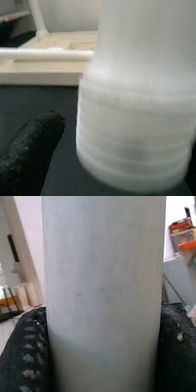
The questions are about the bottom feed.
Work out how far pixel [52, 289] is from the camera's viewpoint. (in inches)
Approximately 3.0 in
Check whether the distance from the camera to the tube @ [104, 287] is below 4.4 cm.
No
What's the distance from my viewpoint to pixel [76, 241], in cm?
Approximately 6.7 cm
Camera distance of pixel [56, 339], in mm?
Approximately 75 mm
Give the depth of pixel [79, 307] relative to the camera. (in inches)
Approximately 2.7 in
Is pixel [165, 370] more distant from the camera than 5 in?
No
